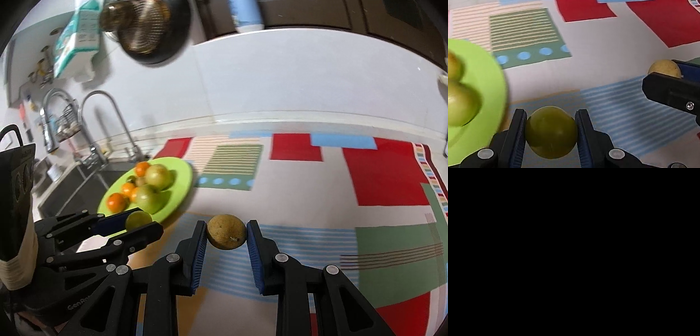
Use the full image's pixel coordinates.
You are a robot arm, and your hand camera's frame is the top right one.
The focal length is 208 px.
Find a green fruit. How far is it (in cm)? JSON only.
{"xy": [551, 132], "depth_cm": 10.2}
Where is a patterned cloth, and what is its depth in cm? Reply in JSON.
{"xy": [672, 25], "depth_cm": 36.3}
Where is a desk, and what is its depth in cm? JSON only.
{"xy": [621, 76], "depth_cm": 26.4}
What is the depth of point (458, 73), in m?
0.227
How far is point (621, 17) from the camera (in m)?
0.375
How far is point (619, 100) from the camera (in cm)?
23.4
